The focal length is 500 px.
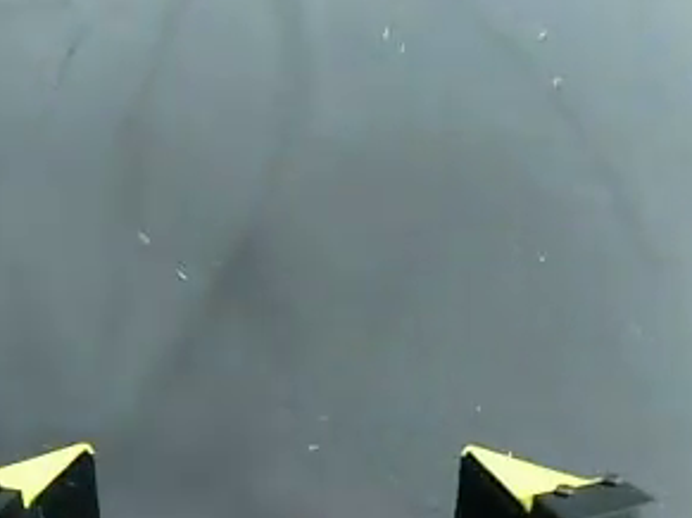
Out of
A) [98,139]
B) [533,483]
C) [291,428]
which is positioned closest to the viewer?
[533,483]

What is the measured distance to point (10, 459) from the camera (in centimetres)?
15.6

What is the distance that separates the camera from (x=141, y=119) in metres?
0.191

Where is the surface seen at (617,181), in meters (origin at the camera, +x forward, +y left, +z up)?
(0.192, -0.118, 0.033)

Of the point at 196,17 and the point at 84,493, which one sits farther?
the point at 196,17

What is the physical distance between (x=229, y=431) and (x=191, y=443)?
0.58 inches

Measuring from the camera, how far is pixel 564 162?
192 millimetres

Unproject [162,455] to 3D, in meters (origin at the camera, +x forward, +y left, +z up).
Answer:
(0.161, 0.064, -0.071)

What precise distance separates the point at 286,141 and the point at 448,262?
7.7cm

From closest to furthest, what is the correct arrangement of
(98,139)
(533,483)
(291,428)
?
(533,483) → (291,428) → (98,139)

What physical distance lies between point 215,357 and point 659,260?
0.185 m

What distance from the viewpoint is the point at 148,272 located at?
0.177m

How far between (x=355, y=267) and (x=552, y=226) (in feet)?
0.264

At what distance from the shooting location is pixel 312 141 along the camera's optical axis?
0.625 ft

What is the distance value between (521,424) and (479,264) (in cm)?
6.1

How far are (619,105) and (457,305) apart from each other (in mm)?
127

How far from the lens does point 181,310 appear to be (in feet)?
0.570

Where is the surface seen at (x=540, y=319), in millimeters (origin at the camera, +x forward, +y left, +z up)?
(177, -74, -22)

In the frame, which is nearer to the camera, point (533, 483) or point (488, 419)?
point (533, 483)

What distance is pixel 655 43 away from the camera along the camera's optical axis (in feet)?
0.697

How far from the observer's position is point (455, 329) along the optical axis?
175 millimetres

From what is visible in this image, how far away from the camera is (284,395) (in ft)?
0.551

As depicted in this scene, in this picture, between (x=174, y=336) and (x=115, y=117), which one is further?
(x=115, y=117)
